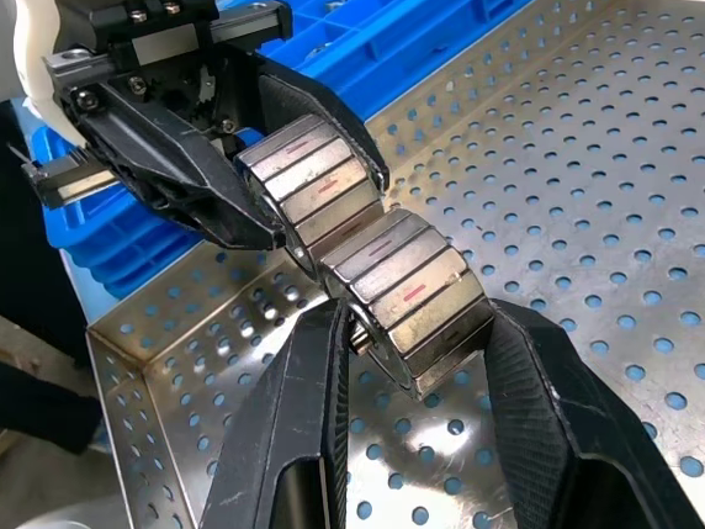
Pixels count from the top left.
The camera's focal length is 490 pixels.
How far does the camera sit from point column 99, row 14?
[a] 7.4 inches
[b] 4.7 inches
b
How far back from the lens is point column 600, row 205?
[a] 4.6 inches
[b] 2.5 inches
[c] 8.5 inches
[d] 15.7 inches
c
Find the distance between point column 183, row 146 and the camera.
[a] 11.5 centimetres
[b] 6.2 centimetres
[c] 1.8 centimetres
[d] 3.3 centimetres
a
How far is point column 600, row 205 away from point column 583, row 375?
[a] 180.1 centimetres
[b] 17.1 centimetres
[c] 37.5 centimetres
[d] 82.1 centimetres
b
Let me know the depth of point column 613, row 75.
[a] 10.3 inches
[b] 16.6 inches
a
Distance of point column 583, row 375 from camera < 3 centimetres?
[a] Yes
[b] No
b
